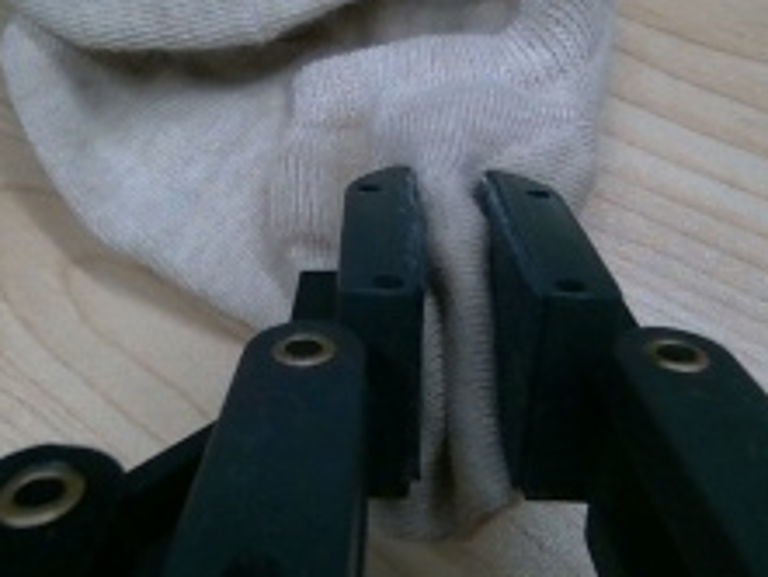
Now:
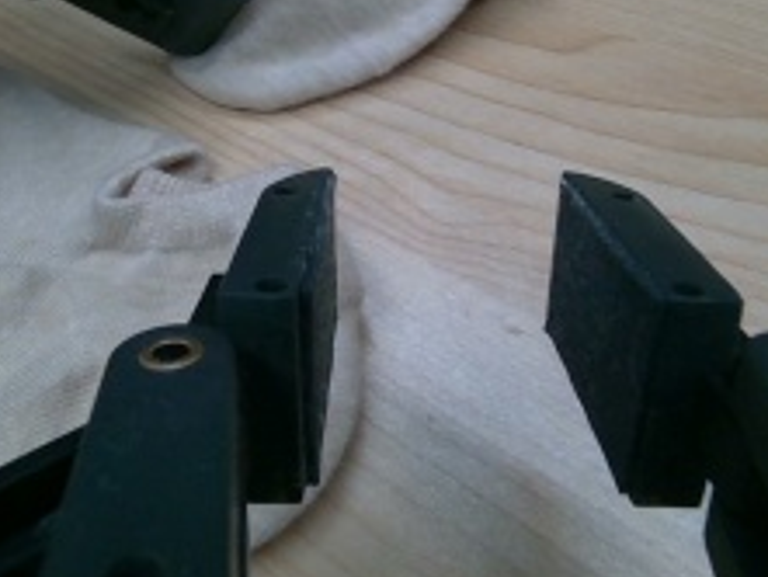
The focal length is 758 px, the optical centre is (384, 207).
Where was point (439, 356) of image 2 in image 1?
hidden
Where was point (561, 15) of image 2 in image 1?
out of view
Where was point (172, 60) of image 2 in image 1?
moved
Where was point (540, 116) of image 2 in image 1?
[627, 56]
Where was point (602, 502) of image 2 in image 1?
hidden
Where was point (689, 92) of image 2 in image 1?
out of view
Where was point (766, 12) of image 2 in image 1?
out of view
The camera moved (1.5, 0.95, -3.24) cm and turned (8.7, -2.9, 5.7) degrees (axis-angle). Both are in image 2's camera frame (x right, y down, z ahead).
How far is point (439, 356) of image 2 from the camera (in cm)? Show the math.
Match in image 1: hidden, so can't triangulate
Depth by eye ≈ 13.8 cm
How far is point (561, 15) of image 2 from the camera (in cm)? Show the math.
Match in image 1: out of view, so can't triangulate
Depth by eye ≈ 19.9 cm
